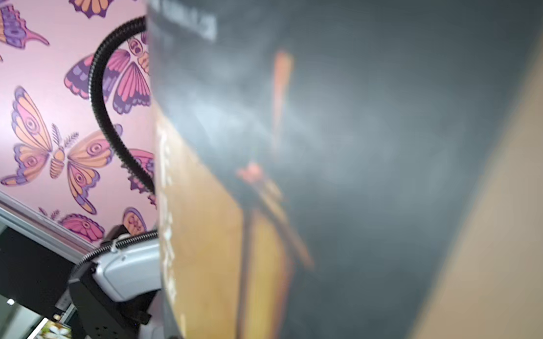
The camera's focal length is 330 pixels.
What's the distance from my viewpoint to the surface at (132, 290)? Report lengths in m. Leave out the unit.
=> 0.409
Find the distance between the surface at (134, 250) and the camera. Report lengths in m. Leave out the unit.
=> 0.393
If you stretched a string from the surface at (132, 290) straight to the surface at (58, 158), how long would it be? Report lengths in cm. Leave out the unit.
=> 46.1
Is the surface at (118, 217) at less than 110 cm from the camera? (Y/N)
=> Y
